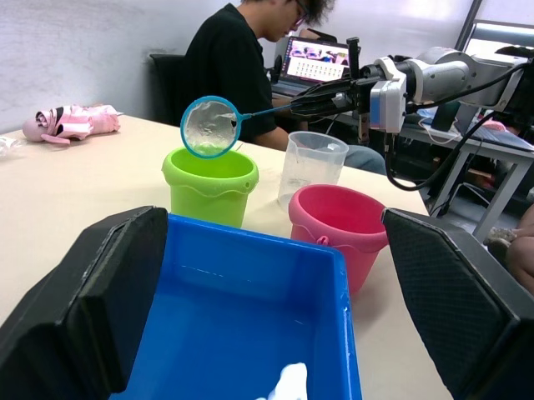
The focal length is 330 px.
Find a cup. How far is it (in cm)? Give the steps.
Location: (315, 156)
Edges: (283, 168), (338, 178)
Size in the image = √((338 − 283)² + (178 − 168)²) = 56 px
Actual size ≈ 7.9 cm
Distance = focal length × actual size ÷ size in the image = 330 × 7.9 ÷ 56 = 46.6 cm
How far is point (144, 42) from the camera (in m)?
0.936
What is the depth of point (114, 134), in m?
0.688
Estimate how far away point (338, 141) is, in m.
0.458
